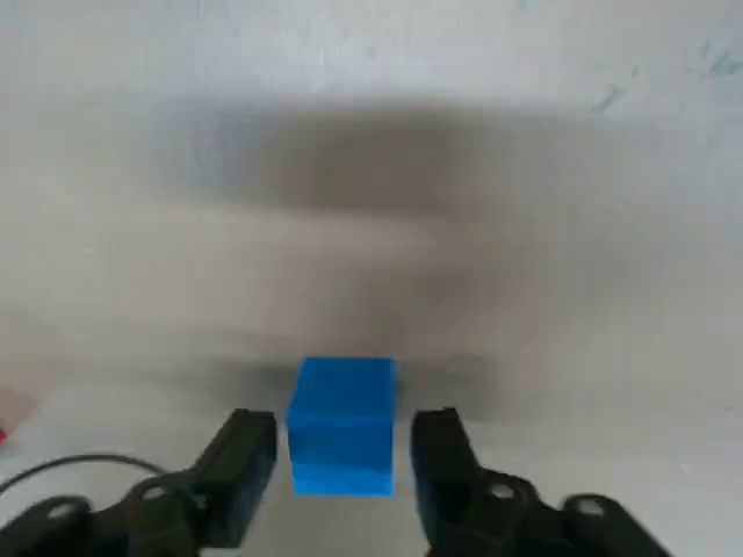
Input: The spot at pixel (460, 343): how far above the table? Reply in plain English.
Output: Relative to the table, the height of the spot at pixel (460, 343) is 0.0 centimetres.
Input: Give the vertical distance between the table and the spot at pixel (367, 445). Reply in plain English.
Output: The spot at pixel (367, 445) is 3.3 centimetres above the table.
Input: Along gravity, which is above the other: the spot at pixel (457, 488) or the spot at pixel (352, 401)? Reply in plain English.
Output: The one that's higher is the spot at pixel (457, 488).
